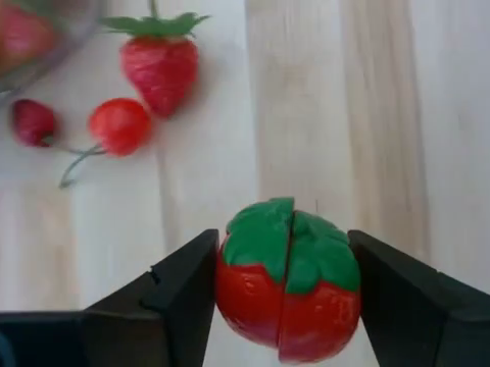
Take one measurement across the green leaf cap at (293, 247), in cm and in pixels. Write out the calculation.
Actual size ≈ 3.8 cm
Endpoints: (233, 217), (359, 280)
Size in the image = √((359 − 233)² + (280 − 217)²) = 141 px
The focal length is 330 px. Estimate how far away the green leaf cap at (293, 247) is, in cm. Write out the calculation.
Distance from the camera = focal length × actual size ÷ size in the image = 330 × 3.8 ÷ 141 = 8.9 cm
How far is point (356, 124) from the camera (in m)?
0.15
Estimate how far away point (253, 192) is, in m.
0.15
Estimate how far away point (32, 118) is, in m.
0.14
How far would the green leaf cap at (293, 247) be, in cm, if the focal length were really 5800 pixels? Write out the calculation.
Distance from the camera = focal length × actual size ÷ size in the image = 5800 × 3.8 ÷ 141 = 156.3 cm
